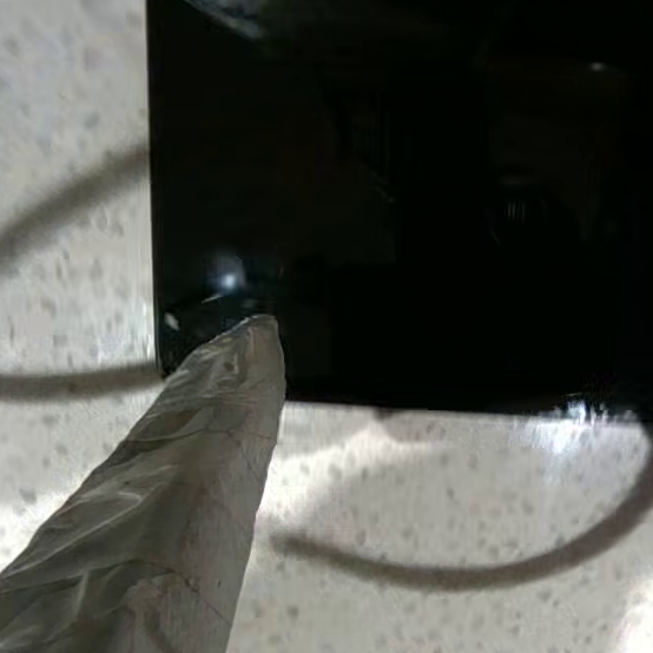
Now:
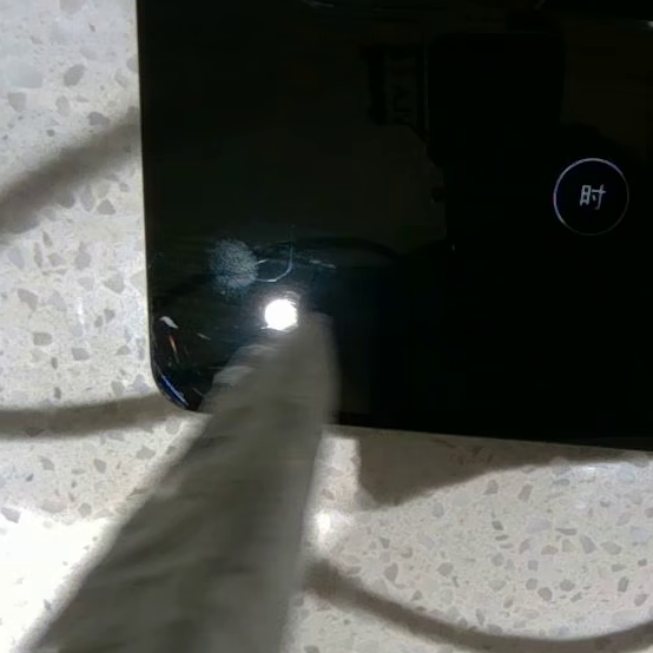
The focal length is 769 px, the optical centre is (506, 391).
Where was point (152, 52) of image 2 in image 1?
[158, 103]
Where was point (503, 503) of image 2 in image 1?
[455, 472]
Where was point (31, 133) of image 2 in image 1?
[55, 169]
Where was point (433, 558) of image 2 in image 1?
[396, 523]
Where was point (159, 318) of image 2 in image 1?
[163, 320]
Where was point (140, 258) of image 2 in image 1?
[147, 269]
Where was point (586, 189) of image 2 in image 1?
[512, 205]
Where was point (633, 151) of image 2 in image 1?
[549, 176]
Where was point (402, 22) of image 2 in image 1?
[360, 78]
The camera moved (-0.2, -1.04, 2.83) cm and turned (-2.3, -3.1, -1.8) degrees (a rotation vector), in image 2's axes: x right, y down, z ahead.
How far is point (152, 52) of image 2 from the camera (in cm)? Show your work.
Same point in image 1: (158, 103)
Lens distortion: small
Corrected for the turn = (158, 103) rotated by (2.3, 3.1, 1.8) degrees = (211, 64)
Disparity in x = 211 − 152 = 59 px
Pixels from centre = 211 − 506 = -295 px
Depth = (focal length × move right − pixels from centre × move ahead) / disparity = (769 × (-0.2) − (-295) × 2.83) / 59 = (-153.8 − (-834.85)) / 59 = 681.05 / 59 = 11.5 cm
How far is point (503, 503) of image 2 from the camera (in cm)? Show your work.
Same point in image 1: (455, 472)
Lens distortion: small
Corrected for the turn = (455, 472) rotated by (2.3, 3.1, 1.8) degrees = (495, 440)
Disparity in y = 440 − 503 = -63 px
Pixels from centre = 440 − 391 = 49 px
Depth = (focal length × move down − pixels from centre × move ahead) / disparity = (769 × (-1.04) − 49 × 2.83) / (-63) = (-799.76 − 138.67) / (-63) = -938.43 / (-63) = 14.9 cm
